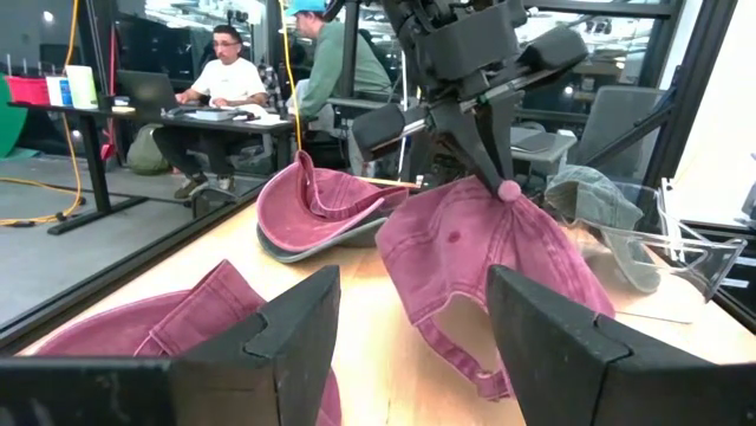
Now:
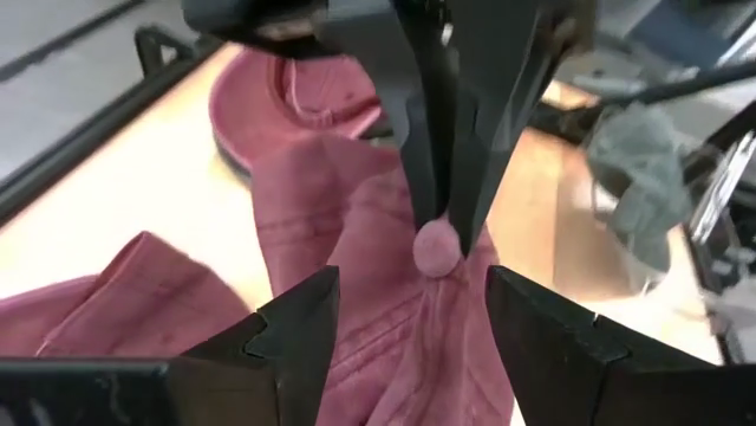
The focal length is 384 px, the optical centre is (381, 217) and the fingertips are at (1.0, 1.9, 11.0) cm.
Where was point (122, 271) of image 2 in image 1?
[210, 280]
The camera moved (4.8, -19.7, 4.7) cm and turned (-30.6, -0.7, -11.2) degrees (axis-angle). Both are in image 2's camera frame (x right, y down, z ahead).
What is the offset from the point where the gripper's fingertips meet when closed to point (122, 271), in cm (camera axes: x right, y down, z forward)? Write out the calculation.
In image 1: (210, 280)
Lens distortion: small
Corrected for the turn = (210, 280) rotated by (30.6, 0.7, 11.2) degrees = (213, 30)
Disparity in y = 30 − 271 = -241 px
Pixels from centre = 30 − 217 = -187 px
Depth = (focal length × move down − pixels from centre × move ahead) / disparity = (384 × (-19.7) − (-187) × 4.7) / (-241) = (-7564.8 − (-878.9)) / (-241) = -6685.9 / (-241) = 27.7 cm
Right of the camera ≈ -19.0 cm
Down from the camera ≈ 4.0 cm
Offset = (right, down, depth) − fingertips = (-19.0, 4.0, 27.7) − (1.0, 1.9, 11.0) = (-20.0, 2.1, 16.7) cm
Would closing now pinch that exact spot? no
